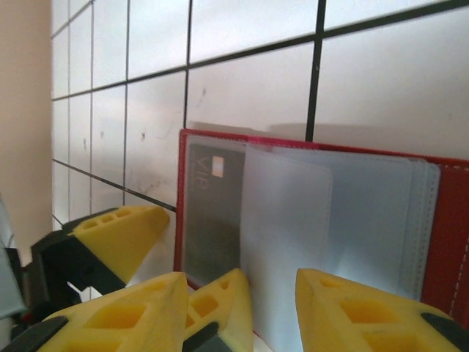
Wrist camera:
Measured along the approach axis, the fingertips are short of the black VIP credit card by 79 millimeters.
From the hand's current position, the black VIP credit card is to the left.
